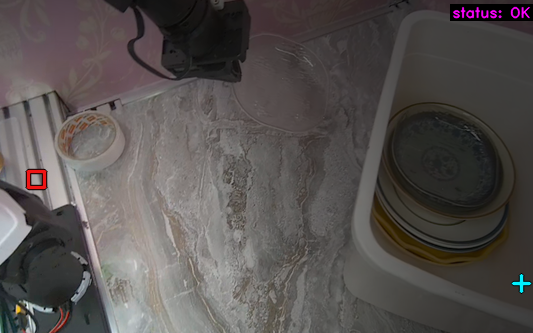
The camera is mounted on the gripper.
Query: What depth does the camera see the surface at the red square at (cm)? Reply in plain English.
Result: Somewhere near 51.9 cm.
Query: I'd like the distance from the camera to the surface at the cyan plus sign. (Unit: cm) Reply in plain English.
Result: I'd say 36.5 cm.
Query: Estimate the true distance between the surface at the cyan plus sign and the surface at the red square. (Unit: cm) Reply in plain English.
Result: The distance is about 65.2 cm.
